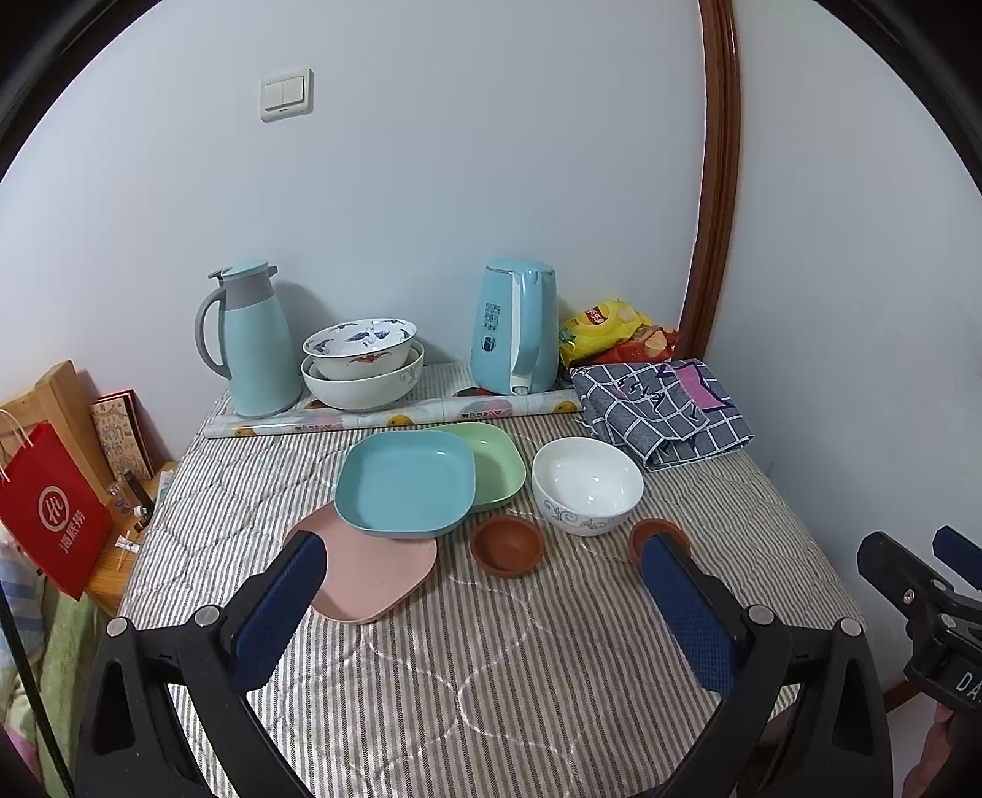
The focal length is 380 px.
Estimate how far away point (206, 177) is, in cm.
40.9
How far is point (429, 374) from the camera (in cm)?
66.3
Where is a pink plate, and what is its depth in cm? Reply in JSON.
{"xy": [369, 572], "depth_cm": 34.0}
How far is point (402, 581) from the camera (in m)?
0.33
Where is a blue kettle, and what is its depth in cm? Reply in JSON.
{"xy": [516, 328], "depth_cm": 52.8}
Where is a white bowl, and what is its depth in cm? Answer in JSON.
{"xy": [584, 483], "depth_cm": 43.1}
